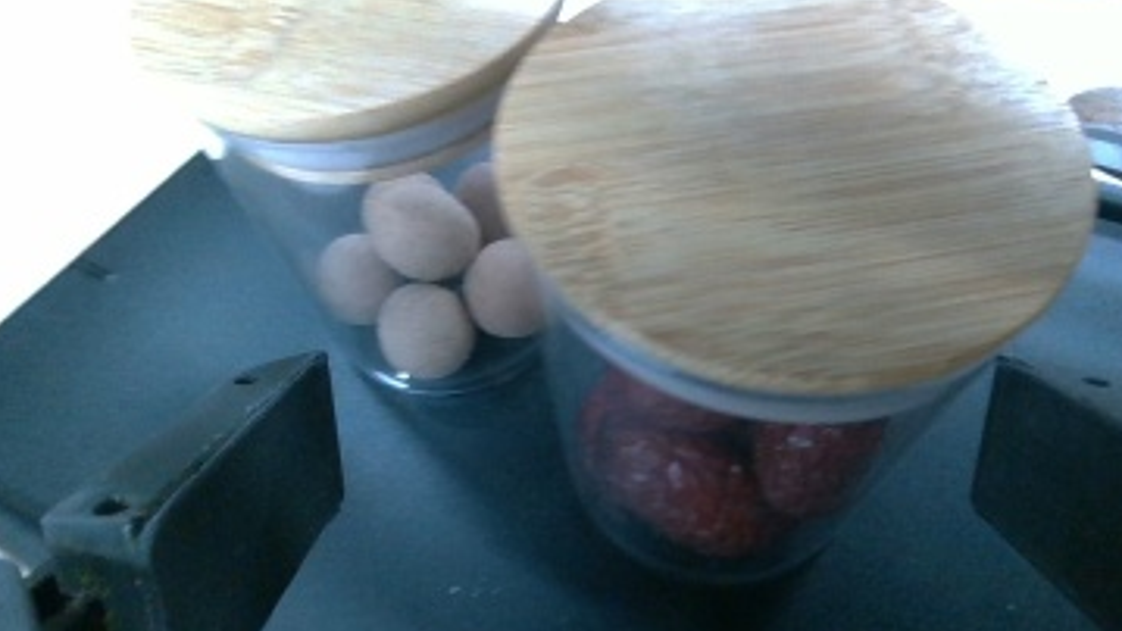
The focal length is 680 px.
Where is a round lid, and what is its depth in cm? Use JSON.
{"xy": [798, 185], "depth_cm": 7.5}
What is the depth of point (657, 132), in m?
0.080
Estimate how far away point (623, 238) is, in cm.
7.1
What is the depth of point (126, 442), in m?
0.157
